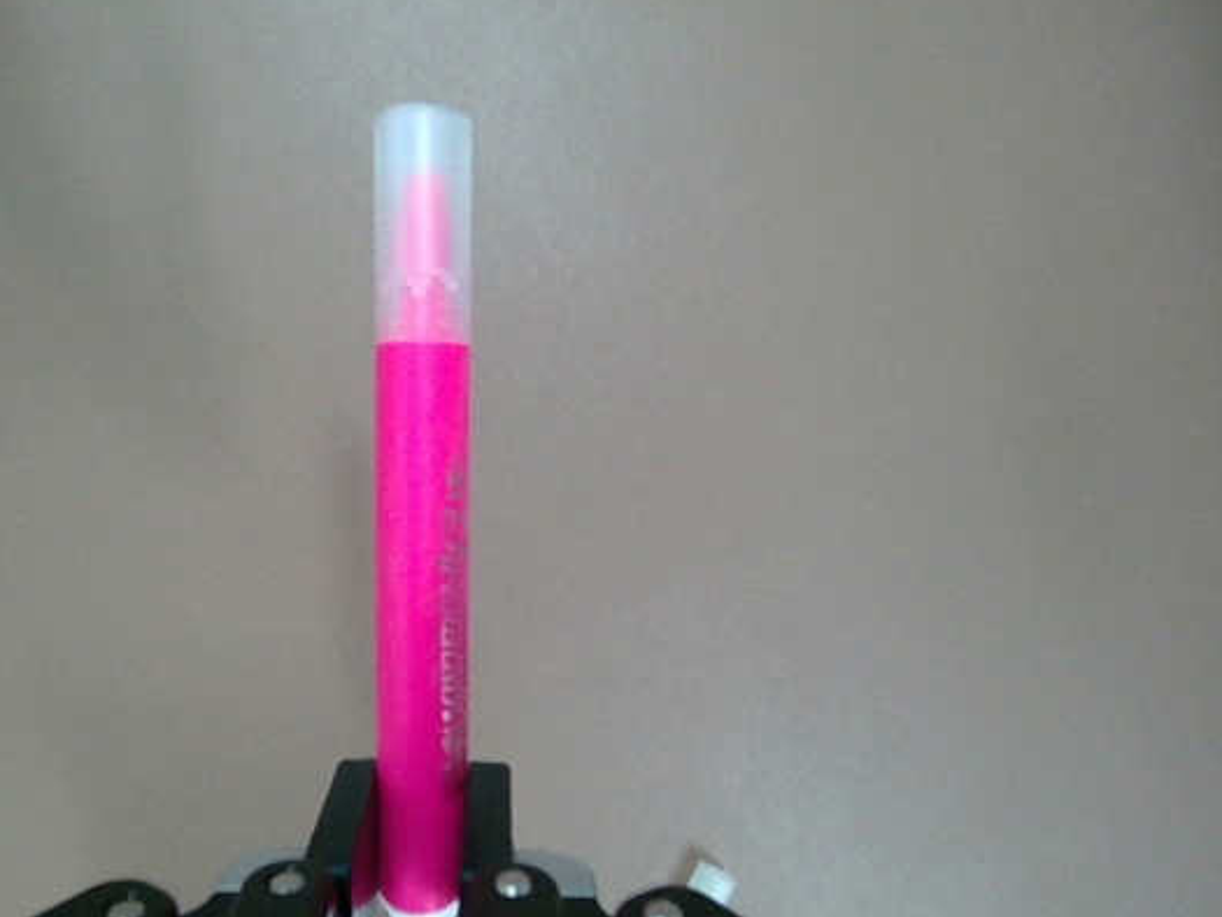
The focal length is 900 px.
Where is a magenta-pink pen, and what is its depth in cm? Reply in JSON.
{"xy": [422, 140], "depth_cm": 13.6}
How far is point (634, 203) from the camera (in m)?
0.322
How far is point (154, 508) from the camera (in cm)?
31.6
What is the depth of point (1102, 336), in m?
0.338
